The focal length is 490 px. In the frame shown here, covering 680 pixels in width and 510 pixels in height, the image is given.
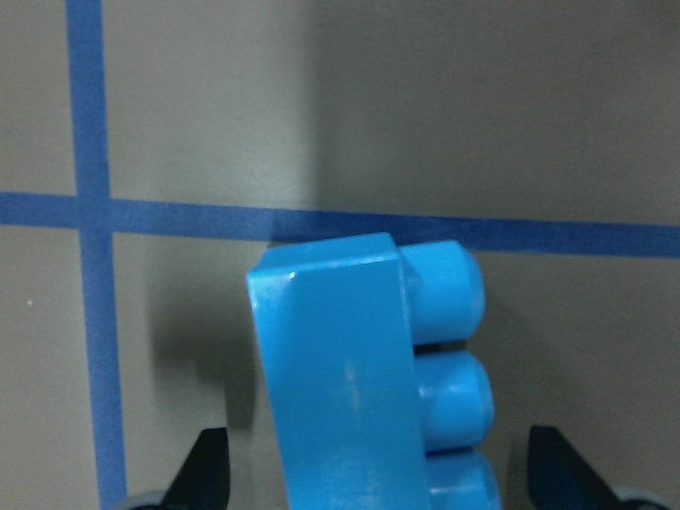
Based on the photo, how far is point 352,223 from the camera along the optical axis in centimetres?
14.4

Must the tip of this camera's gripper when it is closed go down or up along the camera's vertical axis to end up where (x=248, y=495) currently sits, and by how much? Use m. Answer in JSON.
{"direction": "down", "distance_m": 0.022}

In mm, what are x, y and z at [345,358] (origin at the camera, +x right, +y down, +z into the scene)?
(1, 25, 119)

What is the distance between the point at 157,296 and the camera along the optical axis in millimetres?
150

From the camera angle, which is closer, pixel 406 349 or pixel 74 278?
pixel 406 349

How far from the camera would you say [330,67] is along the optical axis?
0.444 feet

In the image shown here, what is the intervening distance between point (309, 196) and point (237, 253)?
0.028 meters

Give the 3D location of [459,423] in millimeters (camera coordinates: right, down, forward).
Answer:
(30, 43, 129)

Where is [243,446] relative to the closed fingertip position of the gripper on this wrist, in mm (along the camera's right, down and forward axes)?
(-45, 4, 0)

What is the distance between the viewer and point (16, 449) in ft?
0.531

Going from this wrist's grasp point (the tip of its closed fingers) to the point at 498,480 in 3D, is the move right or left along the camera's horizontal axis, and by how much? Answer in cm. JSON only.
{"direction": "right", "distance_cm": 3.9}

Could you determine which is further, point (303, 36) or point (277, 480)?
point (277, 480)

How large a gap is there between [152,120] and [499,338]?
4.75 inches

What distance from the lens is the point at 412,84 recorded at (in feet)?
0.446

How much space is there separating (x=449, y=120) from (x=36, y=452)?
168 millimetres

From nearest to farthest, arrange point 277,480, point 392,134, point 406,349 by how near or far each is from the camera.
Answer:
1. point 406,349
2. point 392,134
3. point 277,480

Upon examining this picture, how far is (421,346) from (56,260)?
11.2 centimetres

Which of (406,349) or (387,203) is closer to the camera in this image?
(406,349)

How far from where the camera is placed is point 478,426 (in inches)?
5.09

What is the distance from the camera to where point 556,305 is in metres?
0.149

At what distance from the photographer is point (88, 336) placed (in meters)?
0.153

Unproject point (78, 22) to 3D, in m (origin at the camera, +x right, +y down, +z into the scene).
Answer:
(-0.072, -0.064, 0.133)

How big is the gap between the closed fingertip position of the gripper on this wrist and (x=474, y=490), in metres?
0.035

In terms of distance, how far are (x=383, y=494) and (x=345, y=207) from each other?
7.8 cm

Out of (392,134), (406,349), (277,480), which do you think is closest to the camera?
(406,349)

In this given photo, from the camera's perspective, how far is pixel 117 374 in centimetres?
15.5

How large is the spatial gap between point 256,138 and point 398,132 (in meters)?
0.040
